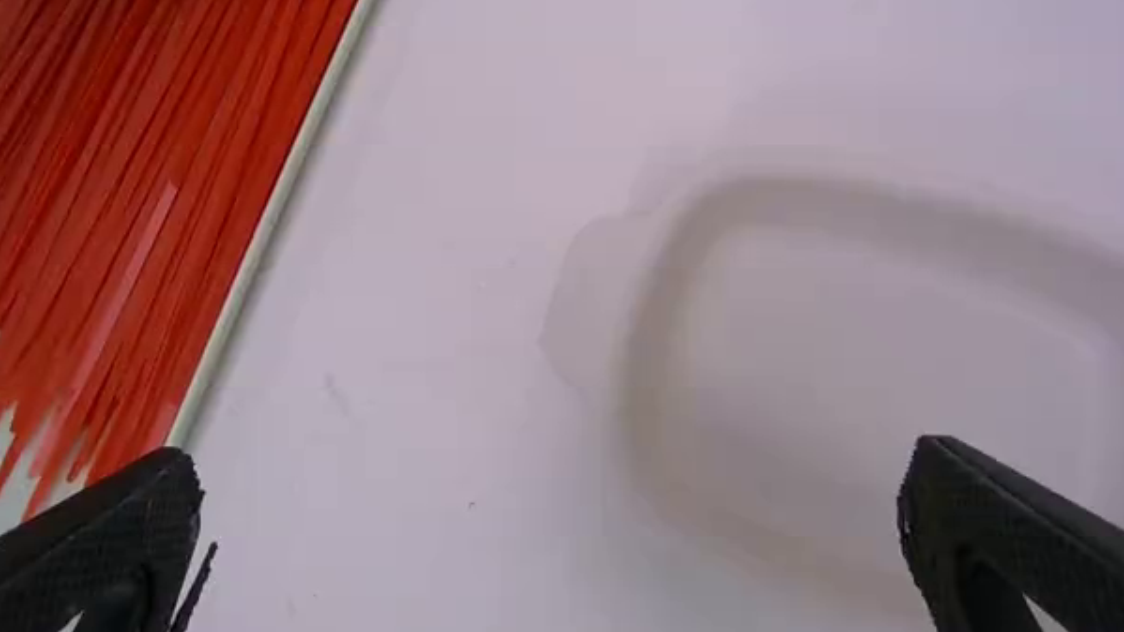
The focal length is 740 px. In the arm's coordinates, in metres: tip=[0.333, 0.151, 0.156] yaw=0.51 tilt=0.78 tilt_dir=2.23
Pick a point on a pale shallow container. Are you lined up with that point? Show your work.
Pale shallow container: pixel (847, 359)
Spot straight below the gripper: (632, 467)
Error right in the image ~ 0.082 m
Error up in the image ~ 0.038 m
Image right, in the arm's axes = (cos(yaw), sin(yaw)) = (cos(0.51), sin(0.51)) = (0.873, 0.488)
Image up, in the arm's axes = (-sin(yaw), cos(yaw)) = (-0.488, 0.873)
Move = error right * image right + error up * image up = 0.082 * (0.873, 0.488) + 0.038 * (-0.488, 0.873) = (0.053, 0.073) m
Goal = tip + move = (0.333, 0.151) + (0.053, 0.073) = (0.386, 0.224) m
Distance to move = sqrt(0.053**2 + 0.073**2) = 0.090 m
Lined up (within 0.02 m)? 0.090 >= 0.02, so no
